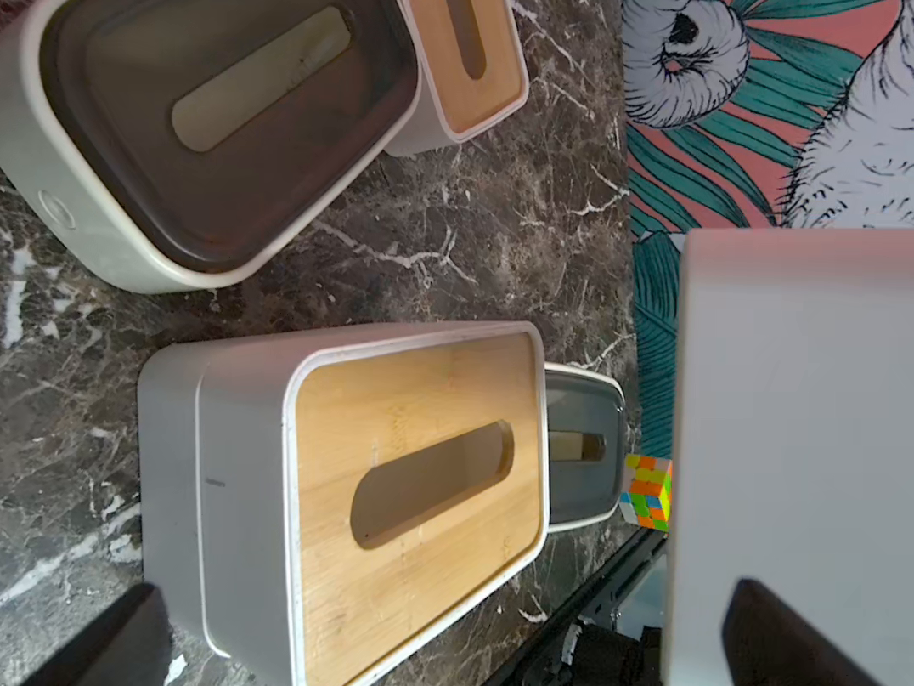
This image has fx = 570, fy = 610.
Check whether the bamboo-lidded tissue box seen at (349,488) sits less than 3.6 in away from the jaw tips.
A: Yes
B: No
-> B
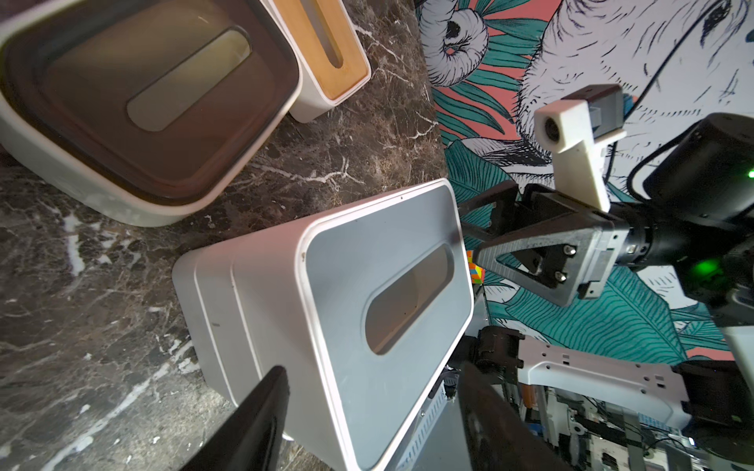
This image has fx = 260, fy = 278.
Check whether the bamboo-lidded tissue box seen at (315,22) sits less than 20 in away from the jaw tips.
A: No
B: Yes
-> B
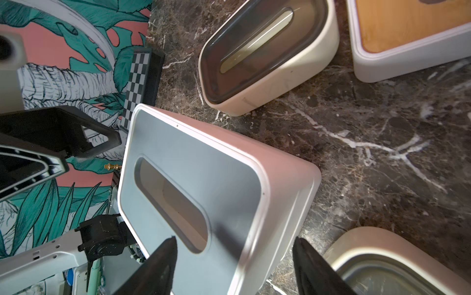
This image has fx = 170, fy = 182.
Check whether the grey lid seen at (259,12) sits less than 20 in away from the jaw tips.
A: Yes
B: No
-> A
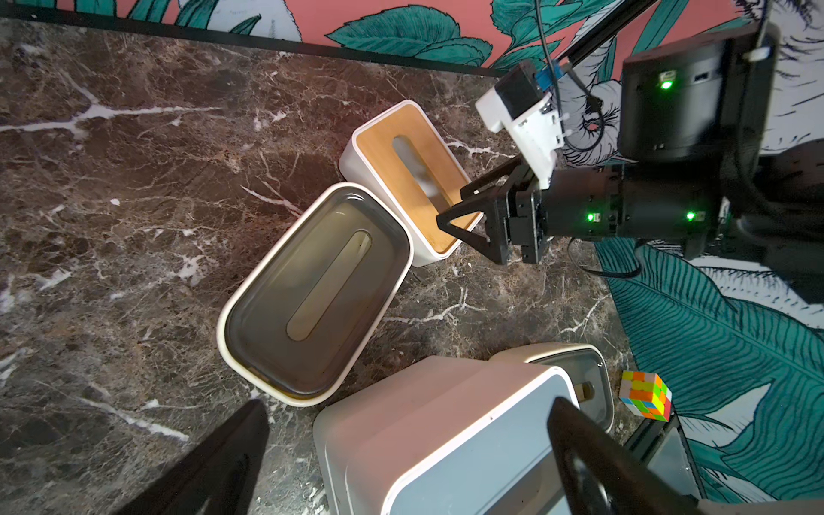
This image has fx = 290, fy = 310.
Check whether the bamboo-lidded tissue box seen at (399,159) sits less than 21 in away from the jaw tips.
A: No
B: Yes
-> B
